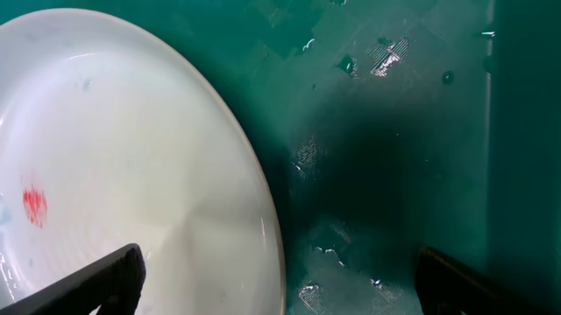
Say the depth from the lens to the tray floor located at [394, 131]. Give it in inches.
4
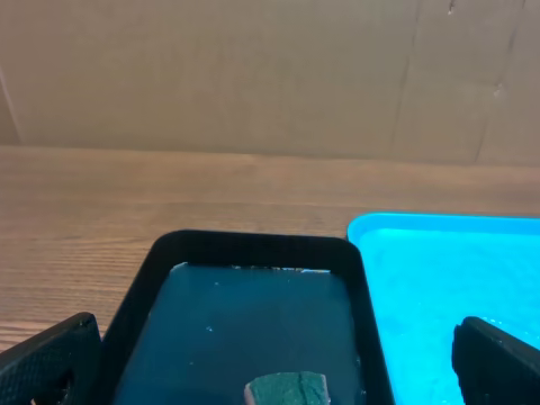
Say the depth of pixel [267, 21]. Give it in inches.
21
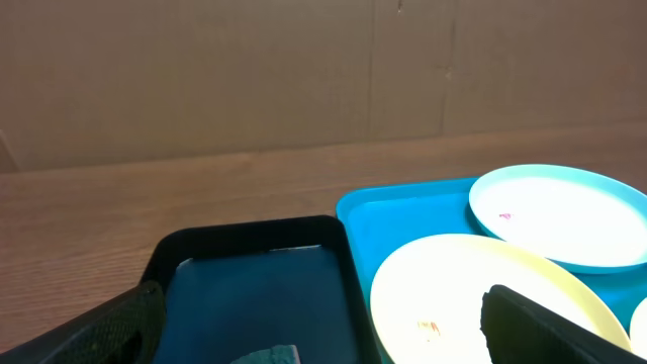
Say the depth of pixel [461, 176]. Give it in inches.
20
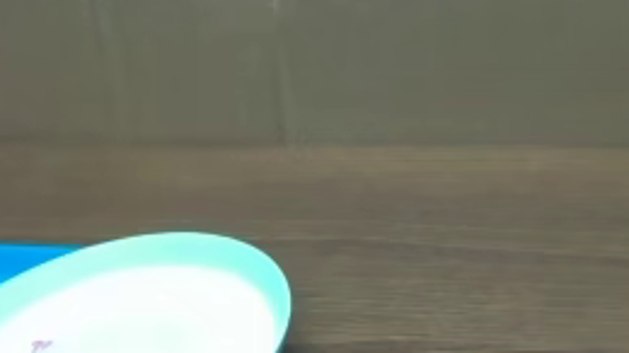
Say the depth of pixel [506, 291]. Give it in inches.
17
